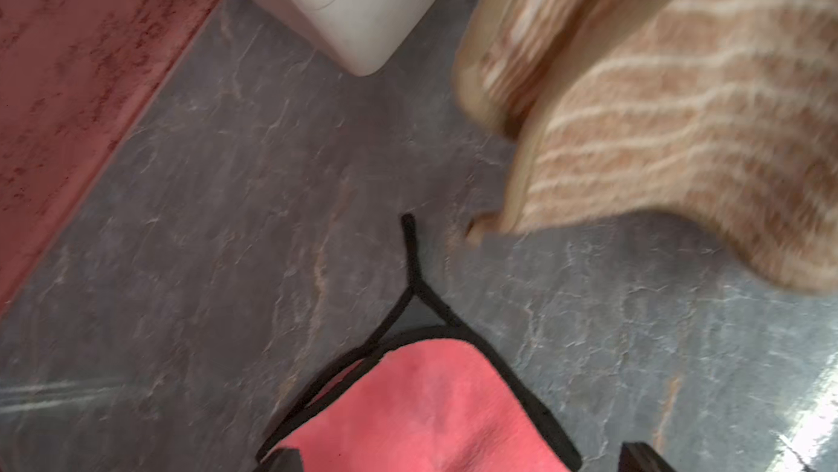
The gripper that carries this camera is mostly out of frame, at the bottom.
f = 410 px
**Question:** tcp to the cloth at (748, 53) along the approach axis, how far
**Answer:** Close to 3.7 in.

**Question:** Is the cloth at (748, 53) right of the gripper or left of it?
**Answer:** Easy: right.

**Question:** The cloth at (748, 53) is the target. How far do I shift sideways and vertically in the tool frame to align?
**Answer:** The gripper should go 4.0 in to the right and 3.0 in up.

